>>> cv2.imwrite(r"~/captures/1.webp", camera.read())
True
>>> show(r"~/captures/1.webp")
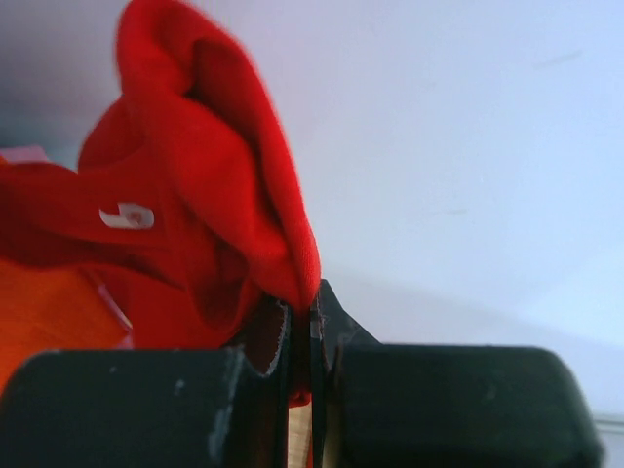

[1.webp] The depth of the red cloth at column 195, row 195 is 120 mm.
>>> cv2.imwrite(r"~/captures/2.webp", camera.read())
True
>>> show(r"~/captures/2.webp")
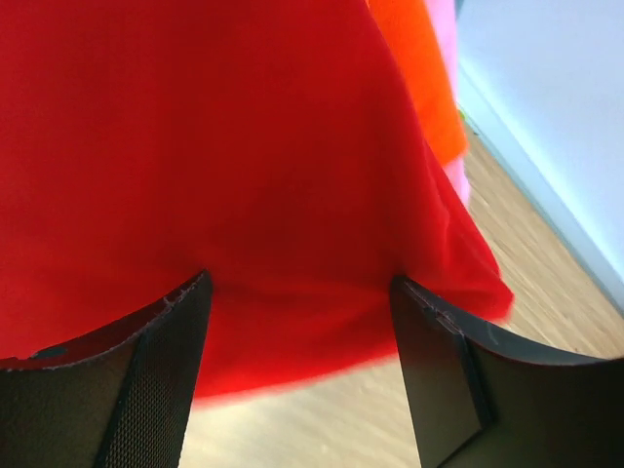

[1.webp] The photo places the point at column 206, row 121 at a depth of 118 mm.
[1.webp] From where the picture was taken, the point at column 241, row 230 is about 117 mm away.
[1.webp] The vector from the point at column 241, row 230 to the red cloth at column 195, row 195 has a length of 19 mm.
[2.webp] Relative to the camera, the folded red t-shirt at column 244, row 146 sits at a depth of 142 mm.
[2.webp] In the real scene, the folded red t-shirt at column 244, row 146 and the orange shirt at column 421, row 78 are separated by 84 mm, point to point.
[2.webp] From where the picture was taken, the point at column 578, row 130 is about 304 mm away.
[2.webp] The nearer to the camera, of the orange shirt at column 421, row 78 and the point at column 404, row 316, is the point at column 404, row 316.
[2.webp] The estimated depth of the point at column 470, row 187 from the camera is 355 mm.
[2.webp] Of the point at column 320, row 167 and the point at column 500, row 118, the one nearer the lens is the point at column 320, row 167.
